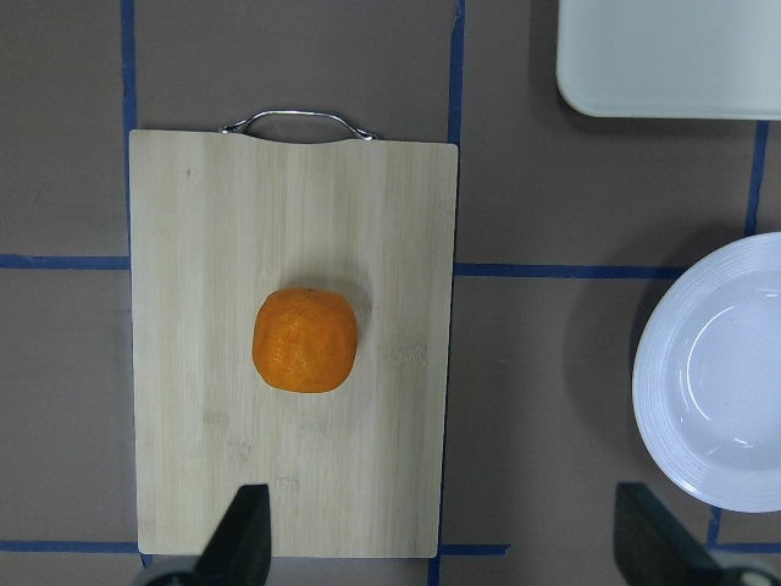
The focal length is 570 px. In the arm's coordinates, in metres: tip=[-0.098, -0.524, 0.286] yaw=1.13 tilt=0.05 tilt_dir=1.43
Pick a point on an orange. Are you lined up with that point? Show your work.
Orange: at (305, 341)
Where the gripper would land: (396, 332)
Offset right in the picture ≈ -0.062 m
Offset up in the picture ≈ 0.008 m
Picture right, in the arm's axes = (cos(yaw), sin(yaw)) = (cos(1.13), sin(1.13)) = (0.427, 0.904)
Picture up, in the arm's axes = (-sin(yaw), cos(yaw)) = (-0.904, 0.427)
Move = offset right * picture right + offset up * picture up = -0.062 * (0.427, 0.904) + 0.008 * (-0.904, 0.427) = (-0.034, -0.053) m
Target = tip + move = (-0.098, -0.524) + (-0.034, -0.053) = (-0.132, -0.577) m
Length of the move = sqrt((-0.034)^2 + (-0.053)^2) = 0.063 m
Lined up (within 0.02 m)? 0.063 >= 0.02, so no
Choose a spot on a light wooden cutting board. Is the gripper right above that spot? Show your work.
Light wooden cutting board: at (239, 219)
Where the gripper would land: (396, 332)
Offset right in the picture ≈ -0.117 m
Offset up in the picture ≈ 0.091 m
Picture right, in the arm's axes = (cos(yaw), sin(yaw)) = (cos(1.13), sin(1.13)) = (0.427, 0.904)
Picture up, in the arm's axes = (-sin(yaw), cos(yaw)) = (-0.904, 0.427)
Move = offset right * picture right + offset up * picture up = -0.117 * (0.427, 0.904) + 0.091 * (-0.904, 0.427) = (-0.132, -0.067) m
Target = tip + move = (-0.098, -0.524) + (-0.132, -0.067) = (-0.230, -0.591) m
Length of the move = sqrt((-0.132)^2 + (-0.067)^2) = 0.148 m
Lined up (within 0.02 m)? 0.148 >= 0.02, so no
